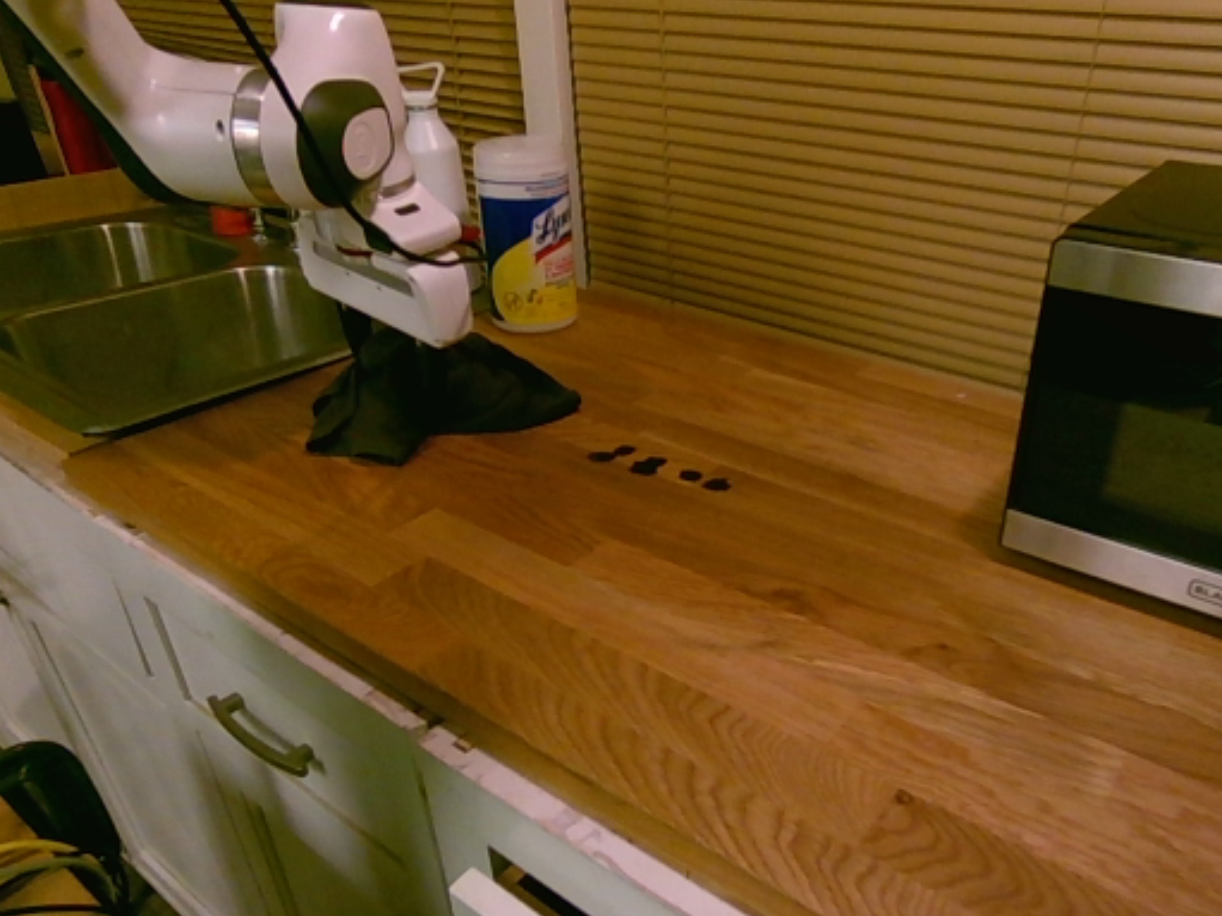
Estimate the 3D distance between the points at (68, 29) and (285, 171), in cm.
13.4
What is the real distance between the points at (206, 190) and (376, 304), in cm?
17.5
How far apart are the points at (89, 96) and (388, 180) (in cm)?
20.3
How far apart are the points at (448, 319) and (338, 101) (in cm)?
18.8
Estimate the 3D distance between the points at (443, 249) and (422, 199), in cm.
4.5
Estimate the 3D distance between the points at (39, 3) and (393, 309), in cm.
32.2
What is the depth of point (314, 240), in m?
0.84
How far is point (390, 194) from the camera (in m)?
0.76
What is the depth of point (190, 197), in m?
0.68
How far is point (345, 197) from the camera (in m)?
0.68
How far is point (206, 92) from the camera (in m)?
0.63
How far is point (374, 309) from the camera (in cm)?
82.9
